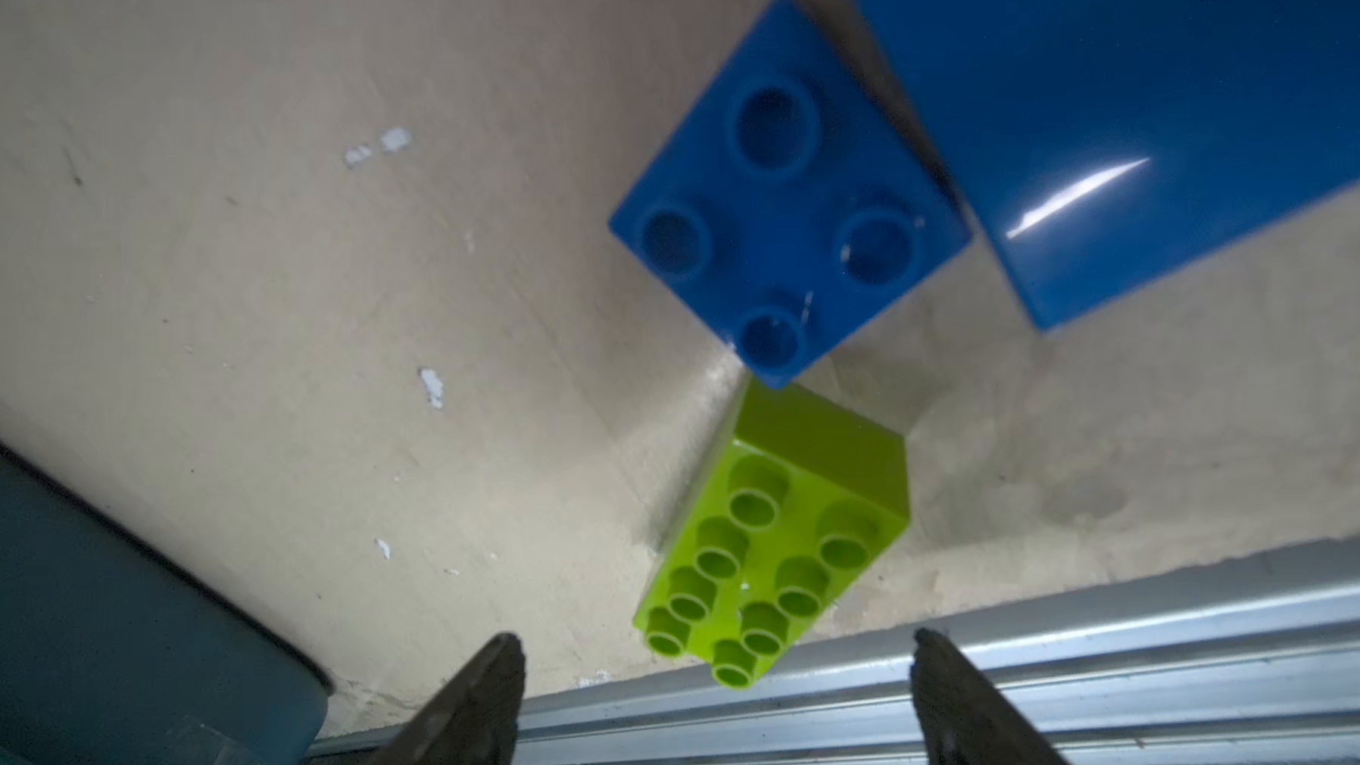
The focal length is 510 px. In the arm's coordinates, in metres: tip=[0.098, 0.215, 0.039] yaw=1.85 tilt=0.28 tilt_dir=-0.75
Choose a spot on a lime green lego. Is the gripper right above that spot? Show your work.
Lime green lego: pixel (795, 510)
Spot straight below the gripper: (732, 623)
Gap right in the image ≈ 0.010 m
Gap up in the image ≈ 0.031 m
Image right, in the arm's axes = (cos(yaw), sin(yaw)) = (cos(1.85), sin(1.85)) = (-0.276, 0.961)
Image up, in the arm's axes = (-sin(yaw), cos(yaw)) = (-0.961, -0.276)
Move = gap right × image right + gap up × image up = 0.010 × (-0.276, 0.961) + 0.031 × (-0.961, -0.276) = (-0.033, 0.001) m
Target = tip + move = (0.098, 0.215) + (-0.033, 0.001) = (0.065, 0.216) m
Length of the move = √((-0.033)² + 0.001²) = 0.033 m
Lined up (within 0.02 m)? 0.033 ≥ 0.02, so no
